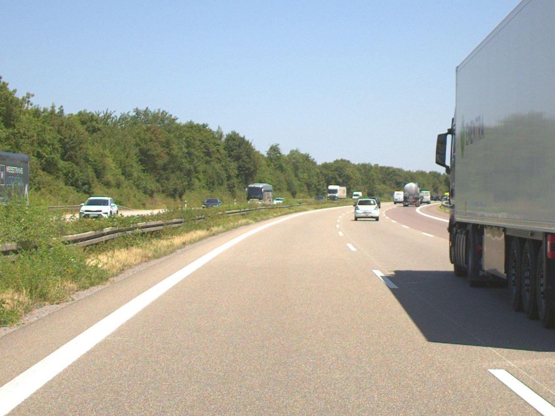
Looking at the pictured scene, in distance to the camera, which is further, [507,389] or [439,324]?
[439,324]

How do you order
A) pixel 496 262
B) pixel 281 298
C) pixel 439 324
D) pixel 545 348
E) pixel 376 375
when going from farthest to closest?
pixel 496 262 → pixel 281 298 → pixel 439 324 → pixel 545 348 → pixel 376 375

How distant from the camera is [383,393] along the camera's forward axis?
454 inches

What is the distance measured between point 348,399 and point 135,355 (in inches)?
138

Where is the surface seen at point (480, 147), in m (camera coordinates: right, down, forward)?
(3.49, -1.03, 25.32)

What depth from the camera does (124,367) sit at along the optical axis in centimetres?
1304

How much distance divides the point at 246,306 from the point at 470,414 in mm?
10422

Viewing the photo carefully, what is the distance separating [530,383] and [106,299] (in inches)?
403

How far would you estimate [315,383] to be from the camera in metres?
12.0

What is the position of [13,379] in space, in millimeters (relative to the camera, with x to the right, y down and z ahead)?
(-2169, 1403, 12161)

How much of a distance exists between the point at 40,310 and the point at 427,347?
6319mm

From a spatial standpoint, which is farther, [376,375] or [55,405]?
[376,375]

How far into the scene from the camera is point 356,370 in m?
13.0

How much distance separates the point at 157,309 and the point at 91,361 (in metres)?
6.10

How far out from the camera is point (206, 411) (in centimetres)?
1056

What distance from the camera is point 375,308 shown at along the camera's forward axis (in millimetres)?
20124

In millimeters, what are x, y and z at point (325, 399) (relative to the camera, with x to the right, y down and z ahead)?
(362, 1427, 11093)

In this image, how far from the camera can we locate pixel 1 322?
17.0 meters

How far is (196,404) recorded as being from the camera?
35.6 ft

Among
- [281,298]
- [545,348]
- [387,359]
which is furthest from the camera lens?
[281,298]

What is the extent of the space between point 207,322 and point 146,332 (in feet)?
5.05

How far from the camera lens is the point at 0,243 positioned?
22904 mm

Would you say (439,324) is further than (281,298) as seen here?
No
